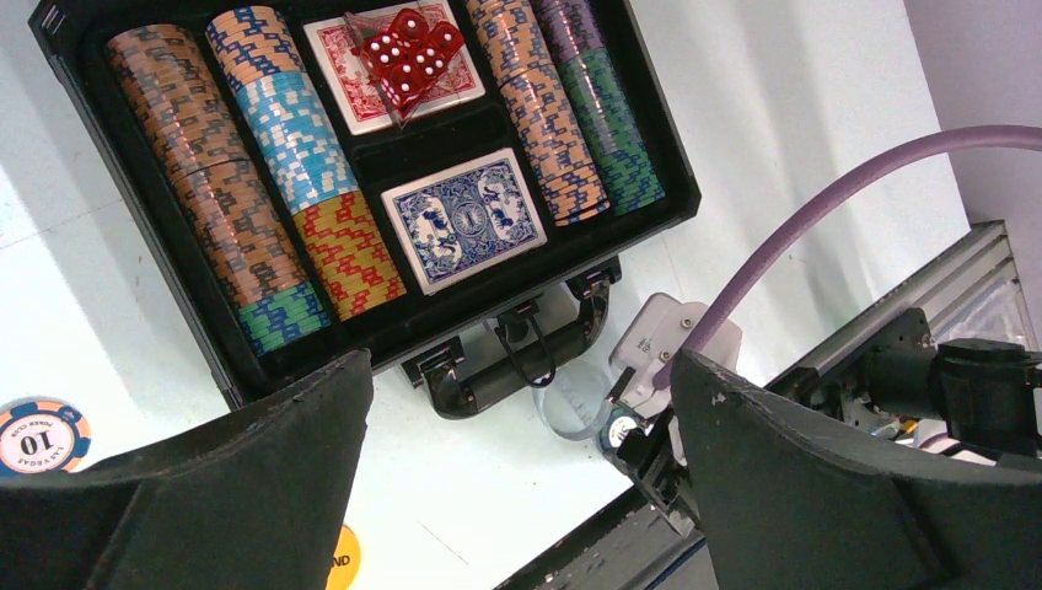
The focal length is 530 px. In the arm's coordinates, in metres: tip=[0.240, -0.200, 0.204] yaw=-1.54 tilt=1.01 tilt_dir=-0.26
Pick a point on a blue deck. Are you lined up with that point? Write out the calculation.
Blue deck: pixel (467, 221)
Where the gripper would land, going straight down: (407, 350)
Error right in the picture ≈ 0.040 m
Error up in the picture ≈ 0.078 m
Picture right, in the arm's axes = (cos(yaw), sin(yaw)) = (cos(-1.54), sin(-1.54)) = (0.031, -1.000)
Picture up, in the arm's axes = (-sin(yaw), cos(yaw)) = (1.000, 0.031)
Move = error right × picture right + error up × picture up = 0.040 × (0.031, -1.000) + 0.078 × (1.000, 0.031) = (0.079, -0.038) m
Target = tip + move = (0.240, -0.200) + (0.079, -0.038) = (0.319, -0.238) m
Distance to move = √(0.079² + (-0.038)²) = 0.088 m
Lined up (within 0.02 m)? 0.088 ≥ 0.02, so no
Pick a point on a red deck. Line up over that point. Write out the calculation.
Red deck: pixel (349, 74)
Where the gripper would land, going straight down: (407, 350)
Error right in the picture ≈ -0.031 m
Error up in the picture ≈ 0.158 m
Picture right, in the arm's axes = (cos(yaw), sin(yaw)) = (cos(-1.54), sin(-1.54)) = (0.031, -1.000)
Picture up, in the arm's axes = (-sin(yaw), cos(yaw)) = (1.000, 0.031)
Move = error right × picture right + error up × picture up = -0.031 × (0.031, -1.000) + 0.158 × (1.000, 0.031) = (0.157, 0.036) m
Target = tip + move = (0.240, -0.200) + (0.157, 0.036) = (0.397, -0.164) m
Distance to move = √(0.157² + 0.036²) = 0.161 m
Lined up before the move (within 0.02 m)? 0.161 ≥ 0.02, so no
